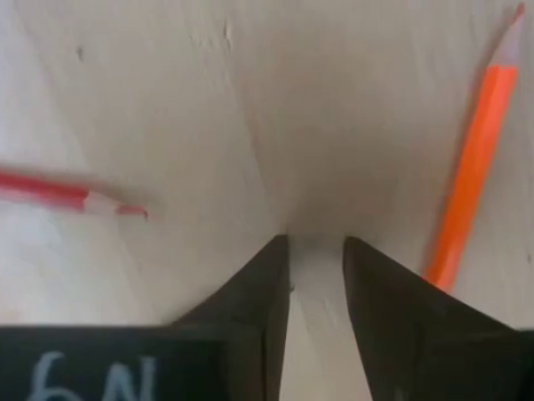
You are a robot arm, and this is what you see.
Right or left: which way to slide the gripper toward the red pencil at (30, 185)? left
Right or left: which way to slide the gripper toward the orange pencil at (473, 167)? right
